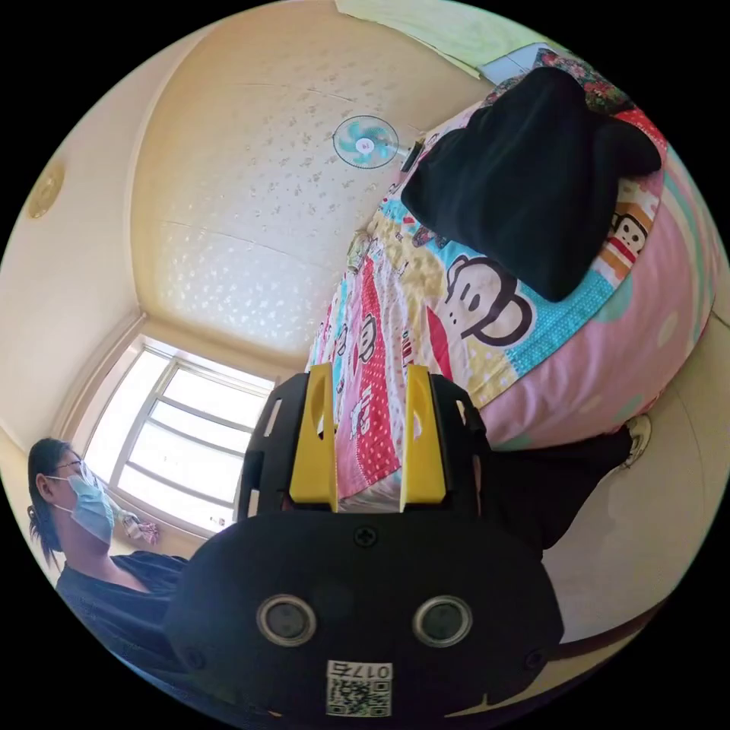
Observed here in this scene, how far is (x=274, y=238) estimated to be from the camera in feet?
4.702

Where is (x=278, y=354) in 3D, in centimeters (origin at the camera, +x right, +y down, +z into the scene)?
(-107.3, -22.8, 247.0)

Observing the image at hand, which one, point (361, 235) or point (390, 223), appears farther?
point (361, 235)

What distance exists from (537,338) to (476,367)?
0.071m

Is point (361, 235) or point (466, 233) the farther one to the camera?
point (361, 235)

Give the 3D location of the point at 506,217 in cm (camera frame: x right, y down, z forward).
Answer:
(13.4, -14.9, 14.4)

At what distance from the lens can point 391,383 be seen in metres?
0.380

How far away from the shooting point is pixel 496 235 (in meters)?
0.163

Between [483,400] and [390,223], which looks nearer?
[483,400]

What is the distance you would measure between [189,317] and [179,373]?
0.706 m

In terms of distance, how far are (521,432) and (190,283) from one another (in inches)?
102.56

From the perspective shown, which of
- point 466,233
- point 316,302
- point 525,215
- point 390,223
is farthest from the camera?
point 316,302

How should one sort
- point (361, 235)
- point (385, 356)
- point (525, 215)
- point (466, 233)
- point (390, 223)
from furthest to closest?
point (361, 235) > point (390, 223) > point (385, 356) > point (466, 233) > point (525, 215)

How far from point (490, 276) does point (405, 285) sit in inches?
10.67

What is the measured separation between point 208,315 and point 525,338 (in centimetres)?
269.1

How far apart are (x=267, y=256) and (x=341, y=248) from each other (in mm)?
642

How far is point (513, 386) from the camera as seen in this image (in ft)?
0.557

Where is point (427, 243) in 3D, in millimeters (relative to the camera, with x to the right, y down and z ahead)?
(137, -290, 415)

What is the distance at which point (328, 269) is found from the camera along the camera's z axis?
1676mm

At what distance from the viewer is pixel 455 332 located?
0.255m

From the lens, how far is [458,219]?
208 millimetres

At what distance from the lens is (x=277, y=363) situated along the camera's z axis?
253.8cm

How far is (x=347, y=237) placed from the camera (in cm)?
146.6
